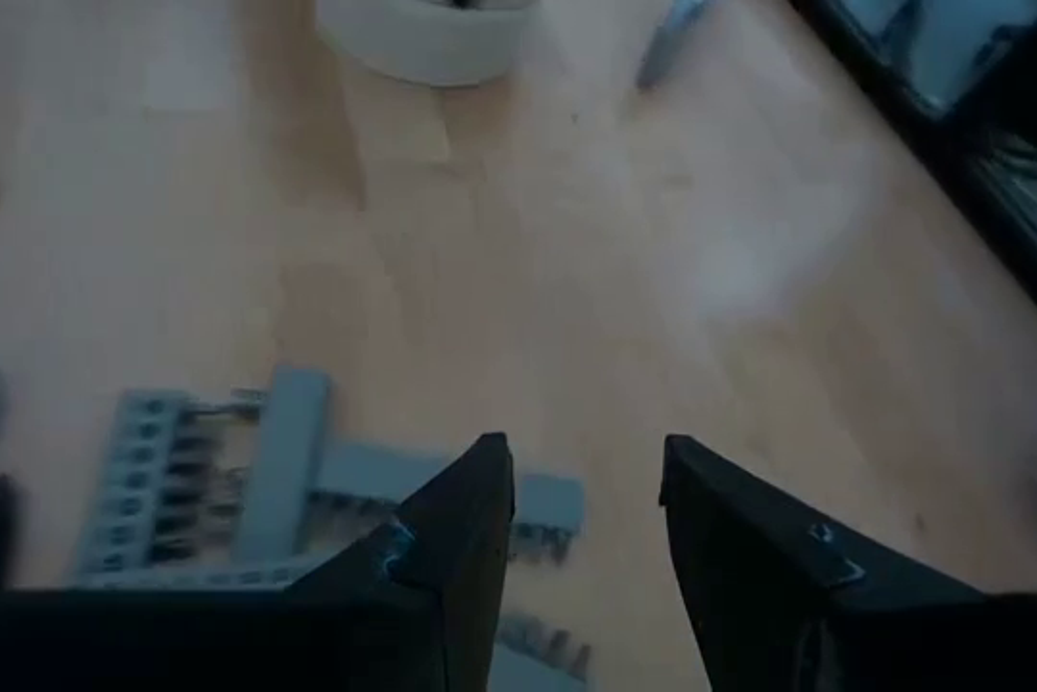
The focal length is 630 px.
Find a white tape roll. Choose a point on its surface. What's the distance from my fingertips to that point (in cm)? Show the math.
Where the fingertips would meet: pixel (588, 454), depth ≈ 10.9 cm
White tape roll: pixel (434, 45), depth ≈ 29.4 cm
Forward = object depth - fingertip depth = 29.4 - 10.9 = 18.5 cm
Right of the fingertips ≈ -5.5 cm
Down from the fingertips ≈ -16.2 cm
Straight-line distance = sqrt(forward^2 + right^2 + down^2) = sqrt(18.5^2 + (-5.5)^2 + (-16.2)^2) = 25.2 cm
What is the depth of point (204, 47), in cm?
29.0
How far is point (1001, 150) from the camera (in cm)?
36.1
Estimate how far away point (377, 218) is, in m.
0.258
